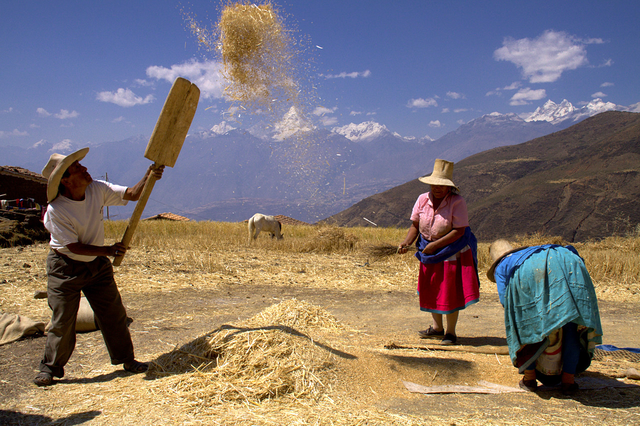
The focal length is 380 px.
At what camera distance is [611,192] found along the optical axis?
65.2ft

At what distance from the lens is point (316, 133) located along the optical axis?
642 cm

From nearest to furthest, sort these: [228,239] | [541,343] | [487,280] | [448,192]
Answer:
[541,343], [448,192], [487,280], [228,239]

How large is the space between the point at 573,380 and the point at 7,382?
4.07 m

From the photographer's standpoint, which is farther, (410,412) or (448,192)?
(448,192)

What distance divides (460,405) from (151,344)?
277cm

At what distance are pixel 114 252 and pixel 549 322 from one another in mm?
3008

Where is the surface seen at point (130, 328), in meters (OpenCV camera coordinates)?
(-2.02, 1.23, 4.02)

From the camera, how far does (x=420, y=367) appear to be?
301cm

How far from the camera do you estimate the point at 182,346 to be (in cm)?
308

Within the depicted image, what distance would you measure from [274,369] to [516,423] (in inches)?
60.2

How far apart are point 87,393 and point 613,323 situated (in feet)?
18.3

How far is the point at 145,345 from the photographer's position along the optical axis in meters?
3.58

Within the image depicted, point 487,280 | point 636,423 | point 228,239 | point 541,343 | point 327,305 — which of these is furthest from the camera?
point 228,239

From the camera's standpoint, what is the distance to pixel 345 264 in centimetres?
878

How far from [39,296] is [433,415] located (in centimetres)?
517

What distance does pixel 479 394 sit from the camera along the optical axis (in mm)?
2621

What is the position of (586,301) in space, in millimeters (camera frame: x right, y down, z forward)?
(1647, 547, 2338)

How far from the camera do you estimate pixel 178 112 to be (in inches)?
123

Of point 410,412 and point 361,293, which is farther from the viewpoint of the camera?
point 361,293

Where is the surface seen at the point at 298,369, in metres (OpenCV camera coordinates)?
(-0.15, 1.10, 2.65)

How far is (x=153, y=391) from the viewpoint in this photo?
100 inches

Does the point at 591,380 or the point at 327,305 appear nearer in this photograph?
the point at 591,380
